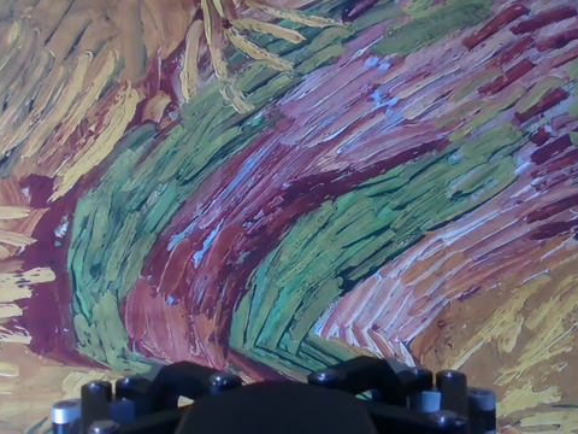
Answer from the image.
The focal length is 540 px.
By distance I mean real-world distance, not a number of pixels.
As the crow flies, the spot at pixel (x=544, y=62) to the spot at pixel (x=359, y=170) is 0.168 metres.
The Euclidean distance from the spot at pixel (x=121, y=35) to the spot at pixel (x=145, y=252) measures 0.168 metres.
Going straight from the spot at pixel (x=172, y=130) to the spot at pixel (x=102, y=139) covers 0.054 metres.
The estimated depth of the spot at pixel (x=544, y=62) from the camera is 0.428 metres.
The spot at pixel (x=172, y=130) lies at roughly 0.420 metres from the camera.
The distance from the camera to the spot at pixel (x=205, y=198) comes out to 0.421 metres.
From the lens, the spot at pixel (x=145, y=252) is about 0.419 metres away.
